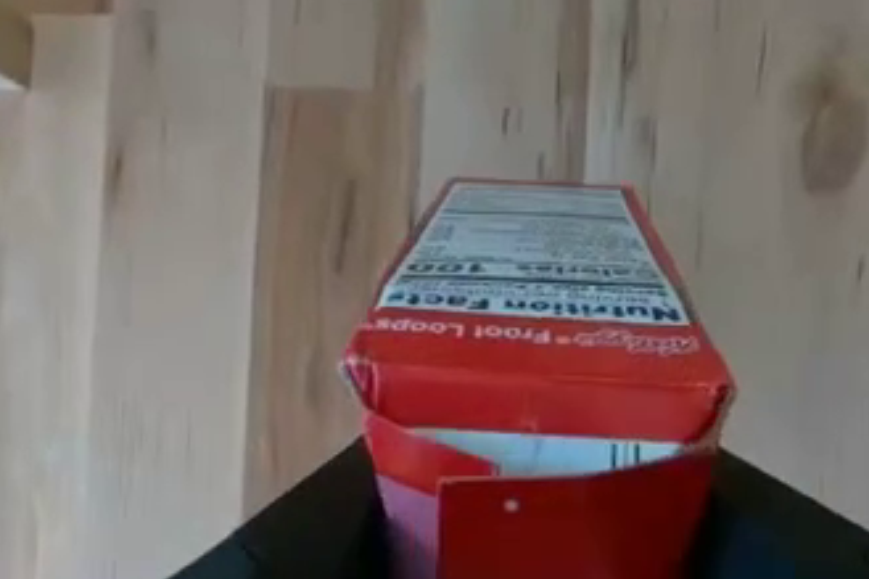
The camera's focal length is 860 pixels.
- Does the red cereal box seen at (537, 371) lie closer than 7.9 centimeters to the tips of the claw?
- yes
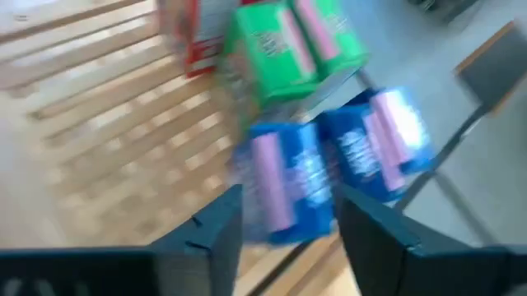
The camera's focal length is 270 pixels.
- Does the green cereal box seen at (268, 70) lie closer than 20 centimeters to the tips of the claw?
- yes
